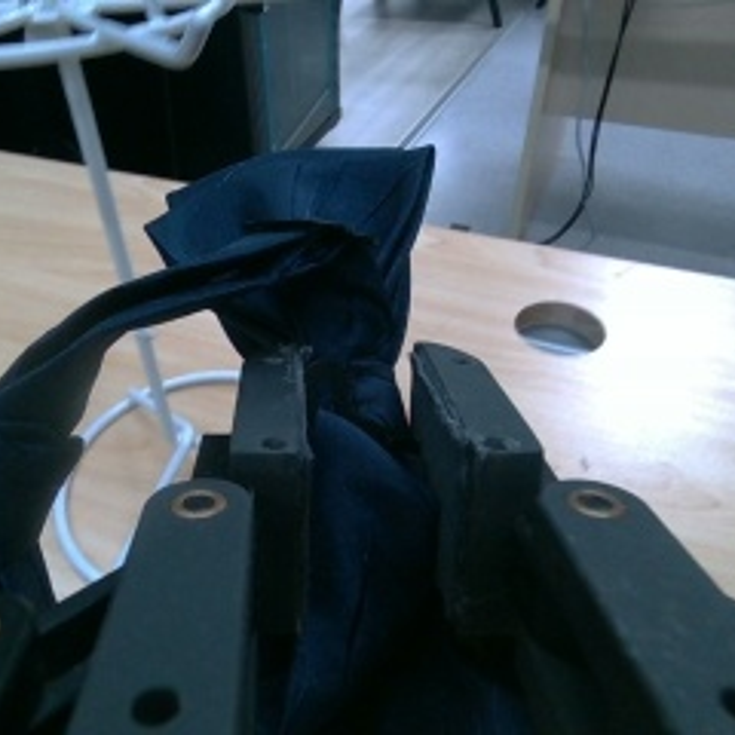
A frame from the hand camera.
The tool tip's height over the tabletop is 16.6 centimetres.
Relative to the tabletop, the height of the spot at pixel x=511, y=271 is 0.0 centimetres.
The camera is 24.6 centimetres above the tabletop.
